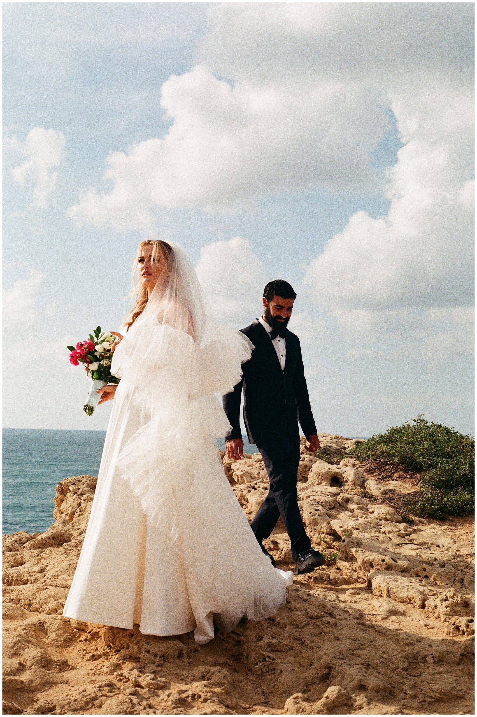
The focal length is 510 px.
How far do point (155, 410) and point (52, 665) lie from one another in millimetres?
1675

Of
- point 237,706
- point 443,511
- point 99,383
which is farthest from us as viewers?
point 443,511

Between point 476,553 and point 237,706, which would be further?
point 476,553

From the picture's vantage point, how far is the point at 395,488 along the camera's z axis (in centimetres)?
761

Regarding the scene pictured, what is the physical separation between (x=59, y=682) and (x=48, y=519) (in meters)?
48.6

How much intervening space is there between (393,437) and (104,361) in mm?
6514

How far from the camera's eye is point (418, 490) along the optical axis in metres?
7.61

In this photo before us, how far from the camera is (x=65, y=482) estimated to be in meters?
7.30

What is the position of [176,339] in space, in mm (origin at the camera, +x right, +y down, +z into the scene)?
(-420, -126, 3461)

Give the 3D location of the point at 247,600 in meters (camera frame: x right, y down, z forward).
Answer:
(0.06, 1.71, 3.61)

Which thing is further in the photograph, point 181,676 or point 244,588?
point 244,588

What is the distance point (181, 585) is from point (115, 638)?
1.78 feet

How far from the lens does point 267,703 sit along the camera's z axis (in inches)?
115

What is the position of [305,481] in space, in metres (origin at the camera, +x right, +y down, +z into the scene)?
(1.00, 1.83, 7.65)

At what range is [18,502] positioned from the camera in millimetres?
54000

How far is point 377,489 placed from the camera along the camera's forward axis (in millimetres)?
7258

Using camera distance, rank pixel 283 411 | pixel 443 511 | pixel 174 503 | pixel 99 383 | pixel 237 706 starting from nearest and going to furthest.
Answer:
pixel 237 706, pixel 174 503, pixel 99 383, pixel 283 411, pixel 443 511

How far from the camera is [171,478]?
11.0 ft

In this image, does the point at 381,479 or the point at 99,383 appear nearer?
the point at 99,383

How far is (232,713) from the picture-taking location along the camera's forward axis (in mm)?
2742

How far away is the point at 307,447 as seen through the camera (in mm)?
5262

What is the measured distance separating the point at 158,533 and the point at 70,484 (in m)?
4.32

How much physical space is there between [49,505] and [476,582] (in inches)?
2248
